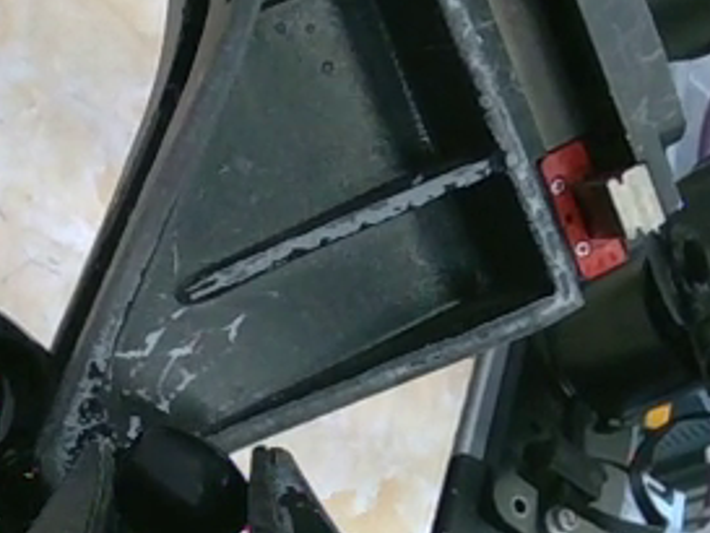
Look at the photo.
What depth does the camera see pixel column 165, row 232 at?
0.161 meters or so.

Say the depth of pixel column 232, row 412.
0.167 meters or so.

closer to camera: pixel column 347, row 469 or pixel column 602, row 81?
It's pixel column 602, row 81.

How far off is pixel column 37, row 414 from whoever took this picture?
Pixel column 37, row 414 sits about 0.162 meters away.

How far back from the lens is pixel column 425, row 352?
Around 0.167 meters.

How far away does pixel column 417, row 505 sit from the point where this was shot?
0.441 meters or so.

